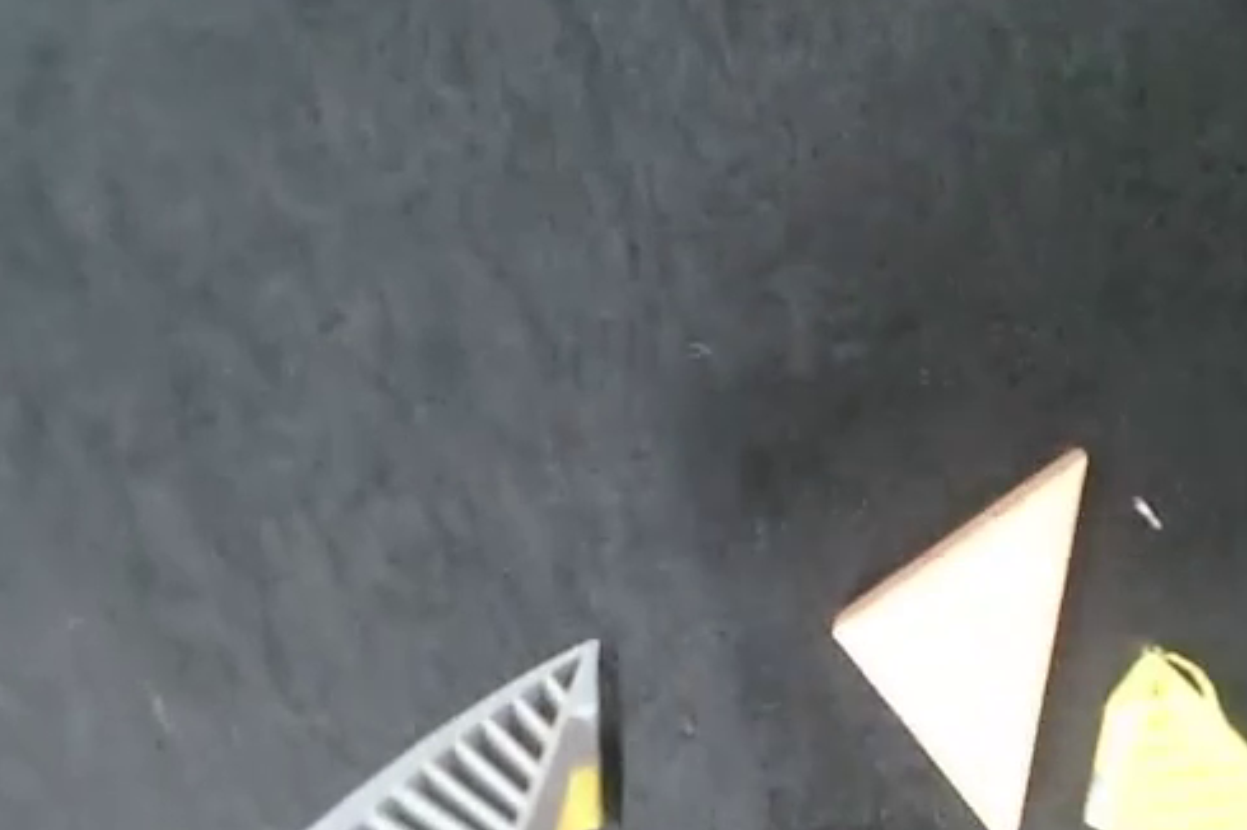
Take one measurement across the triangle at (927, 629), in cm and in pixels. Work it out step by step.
True span: about 2.5 cm
Opposite edges: (840, 613), (1052, 653)
Apparent span = sqrt((1052 - 840)^2 + (653 - 613)^2) = 216 px
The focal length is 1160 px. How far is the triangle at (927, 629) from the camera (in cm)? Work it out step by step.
Distance = focal length * true span / apparent span = 1160 * 2.5 / 216 = 13.4 cm
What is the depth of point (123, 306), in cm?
14.9
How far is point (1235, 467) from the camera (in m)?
0.131
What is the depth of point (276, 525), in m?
0.153
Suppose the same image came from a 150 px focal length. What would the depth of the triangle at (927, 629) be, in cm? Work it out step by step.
Distance = focal length * true span / apparent span = 150 * 2.5 / 216 = 1.7 cm
